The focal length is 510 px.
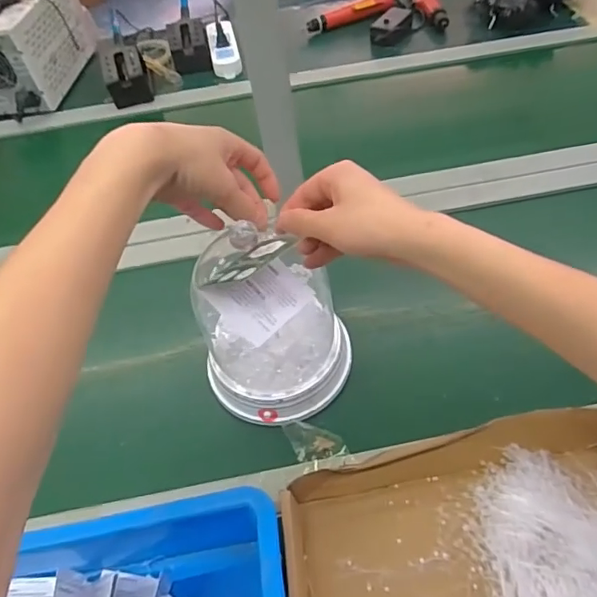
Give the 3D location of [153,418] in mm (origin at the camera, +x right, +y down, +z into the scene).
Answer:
(-167, 138, 611)

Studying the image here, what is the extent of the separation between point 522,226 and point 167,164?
1.954m

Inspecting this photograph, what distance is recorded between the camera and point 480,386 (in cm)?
55.4

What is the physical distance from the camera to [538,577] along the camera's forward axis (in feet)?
1.236

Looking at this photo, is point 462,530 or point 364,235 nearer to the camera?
point 364,235

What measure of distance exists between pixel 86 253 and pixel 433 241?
0.211m

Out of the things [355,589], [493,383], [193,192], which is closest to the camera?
[193,192]

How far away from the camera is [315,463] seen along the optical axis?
492 mm

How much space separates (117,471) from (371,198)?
1.444ft

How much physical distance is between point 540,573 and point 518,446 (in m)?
0.100

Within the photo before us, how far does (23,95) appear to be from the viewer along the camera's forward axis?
2.967ft

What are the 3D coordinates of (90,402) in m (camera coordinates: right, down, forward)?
(-0.229, 0.115, 0.585)

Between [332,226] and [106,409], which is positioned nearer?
[332,226]

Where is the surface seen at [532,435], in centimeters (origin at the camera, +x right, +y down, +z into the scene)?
(20.7, 12.1, 44.4)

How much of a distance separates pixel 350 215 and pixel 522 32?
2.736 feet

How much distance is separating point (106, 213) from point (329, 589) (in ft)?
1.111

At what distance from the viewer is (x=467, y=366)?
0.562 metres

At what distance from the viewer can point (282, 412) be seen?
51.9cm

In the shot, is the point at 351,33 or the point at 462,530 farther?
the point at 351,33

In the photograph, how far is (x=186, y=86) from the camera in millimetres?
977

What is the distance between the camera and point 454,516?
1.413 ft

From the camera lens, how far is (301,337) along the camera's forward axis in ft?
1.701

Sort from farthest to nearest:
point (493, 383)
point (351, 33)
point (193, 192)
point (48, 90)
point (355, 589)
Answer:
1. point (351, 33)
2. point (48, 90)
3. point (493, 383)
4. point (355, 589)
5. point (193, 192)
